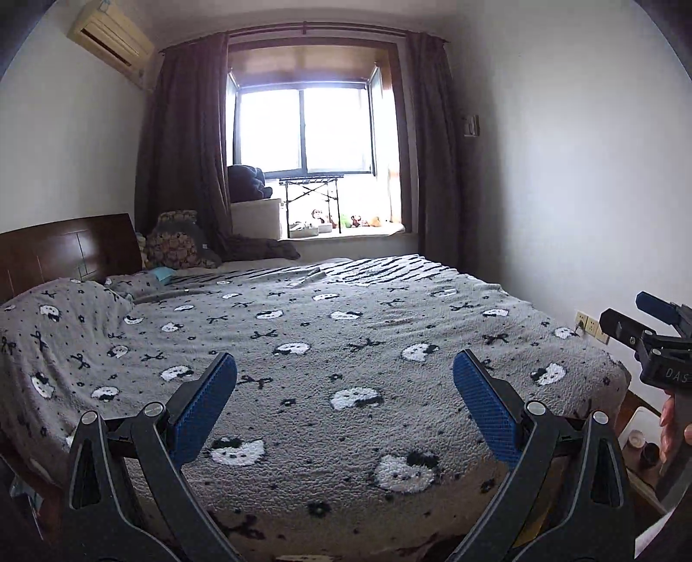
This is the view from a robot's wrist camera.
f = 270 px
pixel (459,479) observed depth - 0.9 ft
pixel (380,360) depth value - 1.9 ft
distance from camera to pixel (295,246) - 6.3 ft
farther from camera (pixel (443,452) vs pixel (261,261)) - pixel (261,261)
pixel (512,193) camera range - 4.9 ft
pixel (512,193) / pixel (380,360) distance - 5.3 ft
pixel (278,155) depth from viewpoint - 7.9 ft
